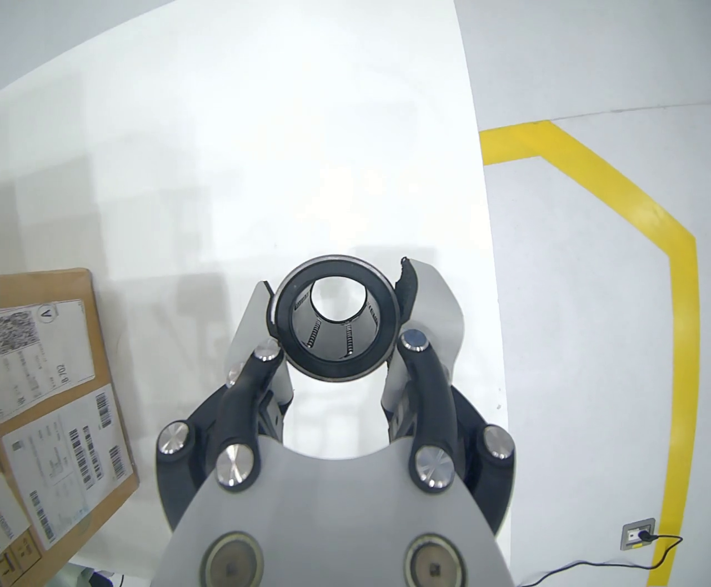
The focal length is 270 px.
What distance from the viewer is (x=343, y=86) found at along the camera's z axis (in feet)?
0.640

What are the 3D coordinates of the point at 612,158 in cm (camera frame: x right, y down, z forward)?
(77.5, -36.4, 69.8)

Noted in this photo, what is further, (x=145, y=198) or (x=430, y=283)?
(x=145, y=198)

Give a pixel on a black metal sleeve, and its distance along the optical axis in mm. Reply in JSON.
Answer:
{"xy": [284, 317], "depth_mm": 106}

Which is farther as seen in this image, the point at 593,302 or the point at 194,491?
the point at 593,302

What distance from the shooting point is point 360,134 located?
19.8 centimetres

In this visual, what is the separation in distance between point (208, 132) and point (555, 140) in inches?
36.39

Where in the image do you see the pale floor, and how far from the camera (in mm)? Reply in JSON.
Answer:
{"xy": [555, 334], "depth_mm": 757}

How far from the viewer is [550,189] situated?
2.389ft

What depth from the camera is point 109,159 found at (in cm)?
22.4

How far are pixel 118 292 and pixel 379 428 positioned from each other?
26.8 cm

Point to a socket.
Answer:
(638, 536)

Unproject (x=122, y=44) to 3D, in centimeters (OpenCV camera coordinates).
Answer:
(-20.0, -21.3, 20.9)

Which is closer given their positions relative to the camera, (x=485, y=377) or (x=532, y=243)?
(x=485, y=377)

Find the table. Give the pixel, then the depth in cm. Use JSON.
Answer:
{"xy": [278, 167], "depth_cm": 20.8}

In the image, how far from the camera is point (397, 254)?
0.676ft

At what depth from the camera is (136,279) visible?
0.235 m

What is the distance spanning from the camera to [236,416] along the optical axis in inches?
2.73

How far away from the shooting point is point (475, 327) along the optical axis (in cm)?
20.6

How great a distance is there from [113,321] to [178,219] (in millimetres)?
121

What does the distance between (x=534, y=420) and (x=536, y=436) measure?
2.24 inches
